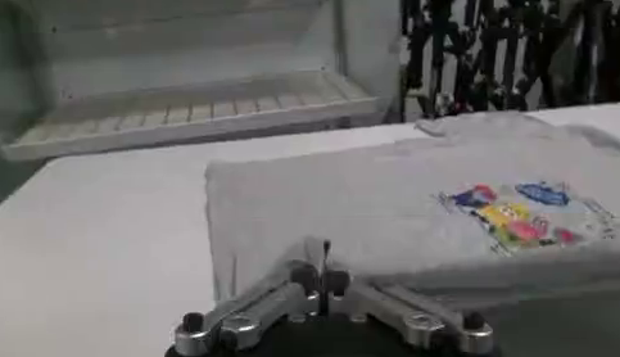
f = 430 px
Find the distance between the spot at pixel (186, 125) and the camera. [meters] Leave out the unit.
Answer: 1.013
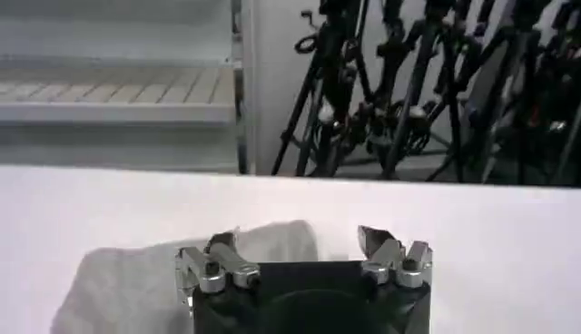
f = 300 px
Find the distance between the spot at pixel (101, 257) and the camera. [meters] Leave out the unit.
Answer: 0.229
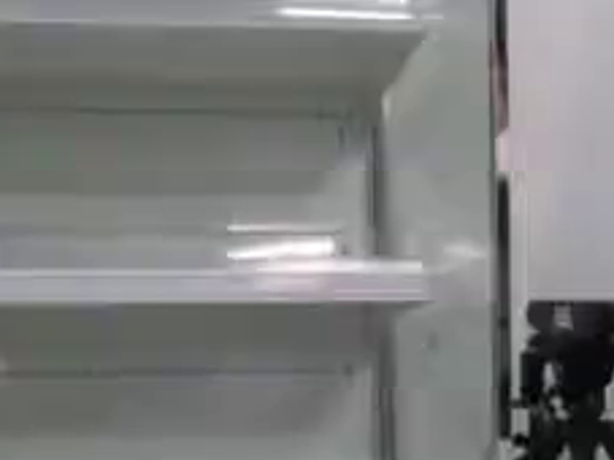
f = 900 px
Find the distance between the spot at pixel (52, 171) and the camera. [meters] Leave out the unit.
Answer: 1.444
